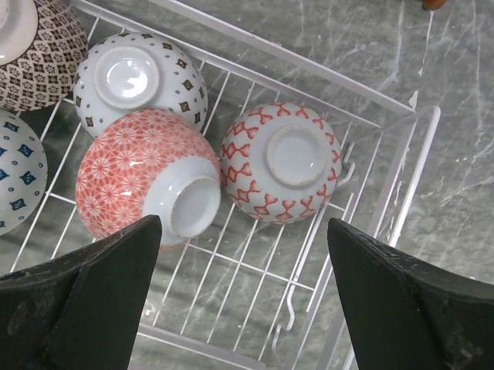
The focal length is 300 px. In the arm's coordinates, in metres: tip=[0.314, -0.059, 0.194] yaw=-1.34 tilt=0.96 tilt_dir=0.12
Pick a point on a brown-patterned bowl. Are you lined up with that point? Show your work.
Brown-patterned bowl: at (43, 40)
Spot straight below the gripper: (226, 217)
Gap right in the picture ~ -0.147 m
Gap up in the picture ~ 0.138 m
Picture right, in the arm's axes = (cos(yaw), sin(yaw)) = (cos(-1.34), sin(-1.34)) = (0.229, -0.973)
Picture up, in the arm's axes = (-sin(yaw), cos(yaw)) = (0.973, 0.229)
Move = gap right * picture right + gap up * picture up = -0.147 * (0.229, -0.973) + 0.138 * (0.973, 0.229) = (0.101, 0.175) m
Goal = tip + move = (0.314, -0.059) + (0.101, 0.175) = (0.415, 0.116) m
Length of the move = sqrt(0.101**2 + 0.175**2) = 0.202 m
Lined up (within 0.02 m)? 0.202 >= 0.02, so no
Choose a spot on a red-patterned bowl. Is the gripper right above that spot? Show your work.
Red-patterned bowl: at (150, 165)
Spot straight below the gripper: (226, 217)
Gap right in the picture ~ -0.056 m
Gap up in the picture ~ 0.036 m
Picture right, in the arm's axes = (cos(yaw), sin(yaw)) = (cos(-1.34), sin(-1.34)) = (0.229, -0.973)
Picture up, in the arm's axes = (-sin(yaw), cos(yaw)) = (0.973, 0.229)
Move = gap right * picture right + gap up * picture up = -0.056 * (0.229, -0.973) + 0.036 * (0.973, 0.229) = (0.022, 0.063) m
Goal = tip + move = (0.314, -0.059) + (0.022, 0.063) = (0.336, 0.004) m
Length of the move = sqrt(0.022**2 + 0.063**2) = 0.067 m
Lined up (within 0.02 m)? 0.067 >= 0.02, so no
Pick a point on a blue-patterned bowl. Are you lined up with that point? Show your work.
Blue-patterned bowl: at (23, 157)
Spot straight below the gripper: (226, 217)
Gap right in the picture ~ -0.169 m
Gap up in the picture ~ 0.050 m
Picture right, in the arm's axes = (cos(yaw), sin(yaw)) = (cos(-1.34), sin(-1.34)) = (0.229, -0.973)
Picture up, in the arm's axes = (-sin(yaw), cos(yaw)) = (0.973, 0.229)
Move = gap right * picture right + gap up * picture up = -0.169 * (0.229, -0.973) + 0.050 * (0.973, 0.229) = (0.010, 0.176) m
Goal = tip + move = (0.314, -0.059) + (0.010, 0.176) = (0.324, 0.117) m
Length of the move = sqrt(0.010**2 + 0.176**2) = 0.176 m
Lined up (within 0.02 m)? 0.176 >= 0.02, so no
